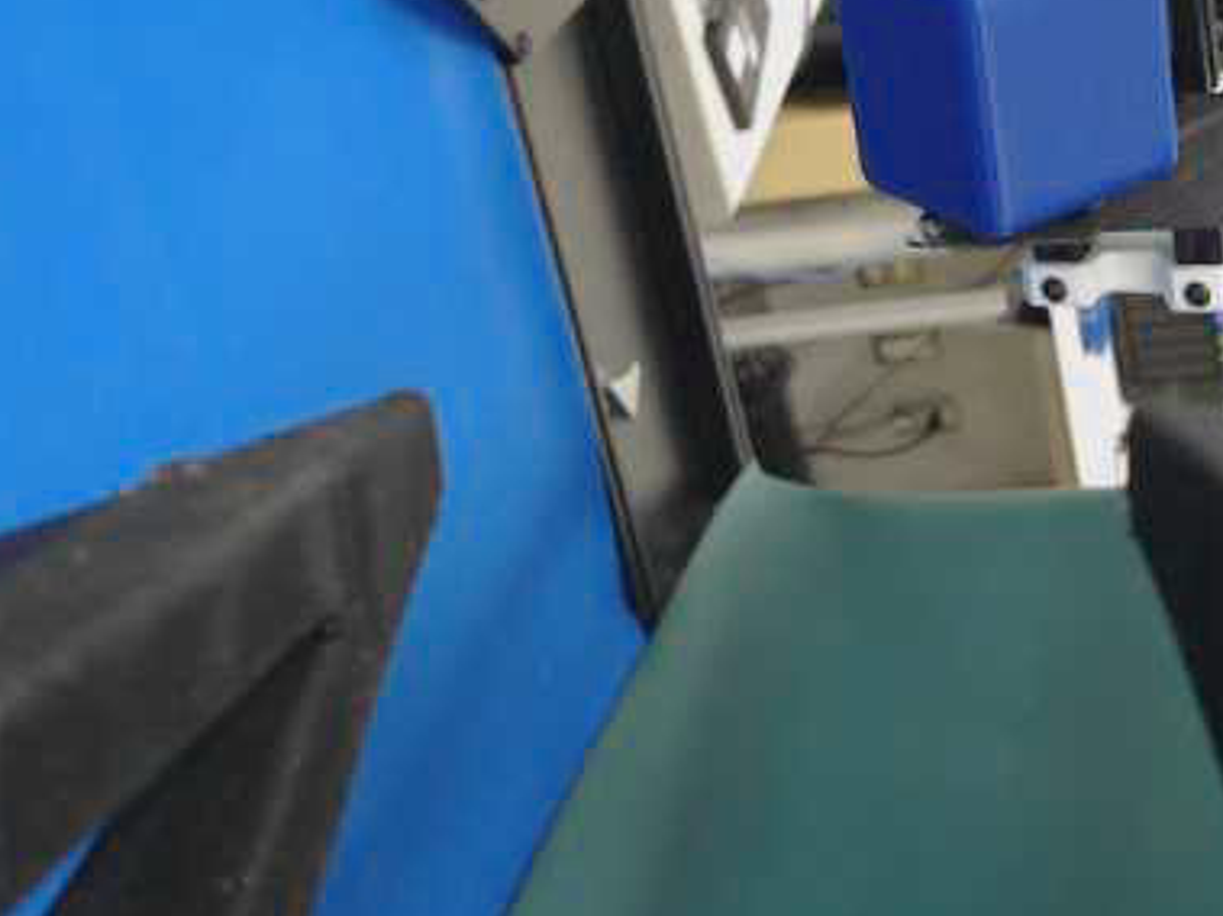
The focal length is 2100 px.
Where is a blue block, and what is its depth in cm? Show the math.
Location: (1011, 79)
Edge pixels: (852, 104), (1168, 57)
Size in the image = √((1168 - 852)² + (104 - 57)²) = 319 px
Actual size ≈ 5.1 cm
Distance from the camera = focal length × actual size / size in the image = 2100 × 5.1 / 319 = 33.6 cm
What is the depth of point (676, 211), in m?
0.95
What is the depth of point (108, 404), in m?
0.55
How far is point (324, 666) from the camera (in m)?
0.13
